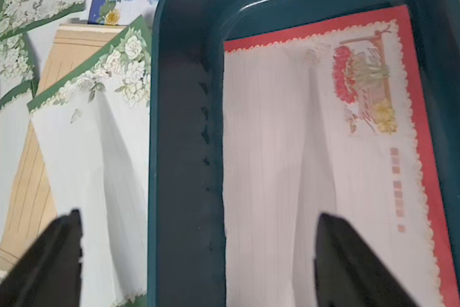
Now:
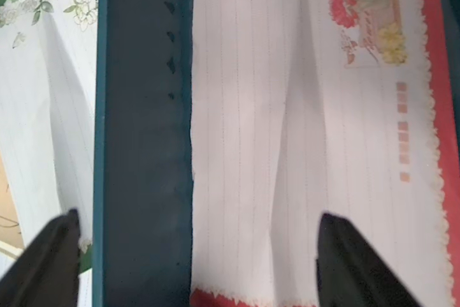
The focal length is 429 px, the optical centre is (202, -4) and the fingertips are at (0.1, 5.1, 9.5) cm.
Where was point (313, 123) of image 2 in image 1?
[324, 184]
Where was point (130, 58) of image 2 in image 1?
[175, 128]
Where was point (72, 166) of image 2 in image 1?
[122, 226]
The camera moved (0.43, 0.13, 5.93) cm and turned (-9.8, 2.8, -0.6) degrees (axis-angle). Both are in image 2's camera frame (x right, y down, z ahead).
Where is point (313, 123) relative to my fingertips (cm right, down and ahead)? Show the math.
Match in image 1: (324, 184)
Lens distortion: small, but non-square pixels can throw off triangulation
Depth ≈ 20.3 cm
Right of the camera ≈ 5.2 cm
Down from the camera ≈ 5.6 cm
From the fingertips = (right, down, depth) − fingertips = (5.2, 5.6, 20.3) − (0.1, 5.1, 9.5) = (5.1, 0.5, 10.8) cm
Between the fingers? no
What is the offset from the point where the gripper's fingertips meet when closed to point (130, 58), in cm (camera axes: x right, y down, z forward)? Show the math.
Match in image 1: (175, 128)
Lens distortion: small
Corrected for the turn = (175, 128) rotated by (9.8, -2.8, 0.6) degrees = (154, 51)
Disparity in x = 154 − 130 = 24 px
Pixels from centre = 154 − 202 = -48 px
Depth = (focal length × move right − pixels from centre × move ahead) ÷ disparity = (429 × 0.43 − (-48) × 5.93) ÷ 24 = (184.47 − (-284.64)) ÷ 24 = 469.11 ÷ 24 = 19.5 cm
Right of the camera ≈ -3.3 cm
Down from the camera ≈ 2.6 cm
From the fingertips = (right, down, depth) − fingertips = (-3.3, 2.6, 19.5) − (0.1, 5.1, 9.5) = (-3.4, -2.5, 10.0) cm
Between the fingers? no
